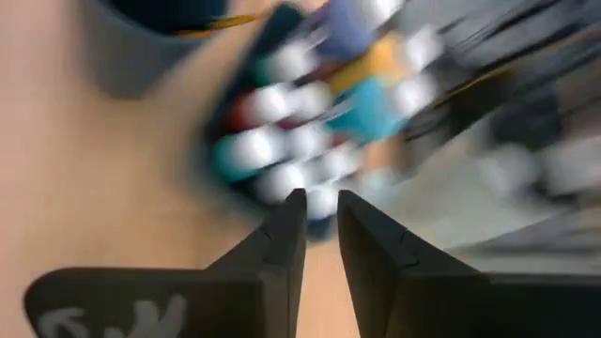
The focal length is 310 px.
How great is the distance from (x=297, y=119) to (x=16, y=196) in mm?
196

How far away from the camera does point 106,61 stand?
24.0 centimetres

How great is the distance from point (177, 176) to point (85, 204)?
0.229 ft

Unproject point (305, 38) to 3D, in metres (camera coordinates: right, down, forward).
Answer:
(0.006, -0.110, 0.253)

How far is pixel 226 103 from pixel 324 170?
0.10m

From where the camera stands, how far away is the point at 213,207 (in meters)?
0.28

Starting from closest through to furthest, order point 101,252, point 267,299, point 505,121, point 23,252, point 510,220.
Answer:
point 267,299
point 23,252
point 101,252
point 510,220
point 505,121

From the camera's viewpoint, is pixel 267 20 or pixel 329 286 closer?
pixel 267 20

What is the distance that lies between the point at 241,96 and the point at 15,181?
0.538 ft

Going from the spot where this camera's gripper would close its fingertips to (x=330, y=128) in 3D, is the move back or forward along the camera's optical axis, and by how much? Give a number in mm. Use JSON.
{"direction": "forward", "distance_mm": 145}

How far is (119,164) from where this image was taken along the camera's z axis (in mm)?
237

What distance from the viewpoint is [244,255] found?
6.1 centimetres

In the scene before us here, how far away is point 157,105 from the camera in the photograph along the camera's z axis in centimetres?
26.4

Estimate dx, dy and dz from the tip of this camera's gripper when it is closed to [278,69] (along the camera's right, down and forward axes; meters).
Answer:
(-0.027, -0.101, 0.138)

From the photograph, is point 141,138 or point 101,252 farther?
point 141,138

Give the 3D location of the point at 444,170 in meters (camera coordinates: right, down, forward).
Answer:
(0.139, 0.000, 0.287)

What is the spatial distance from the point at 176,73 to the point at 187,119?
4.4 centimetres

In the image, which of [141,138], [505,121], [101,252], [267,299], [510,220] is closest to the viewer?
[267,299]

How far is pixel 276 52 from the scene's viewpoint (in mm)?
252

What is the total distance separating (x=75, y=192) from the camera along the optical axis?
0.709 ft

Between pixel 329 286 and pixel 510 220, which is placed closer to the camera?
pixel 510 220

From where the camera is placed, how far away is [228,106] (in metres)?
0.25

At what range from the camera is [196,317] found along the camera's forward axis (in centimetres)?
3.7

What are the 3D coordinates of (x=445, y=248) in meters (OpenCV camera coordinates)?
(0.157, 0.083, 0.322)

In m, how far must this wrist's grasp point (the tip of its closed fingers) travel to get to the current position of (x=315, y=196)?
0.12

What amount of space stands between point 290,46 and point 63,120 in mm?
178

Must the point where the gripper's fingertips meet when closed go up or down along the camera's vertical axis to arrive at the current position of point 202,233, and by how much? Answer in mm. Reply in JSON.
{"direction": "down", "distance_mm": 37}
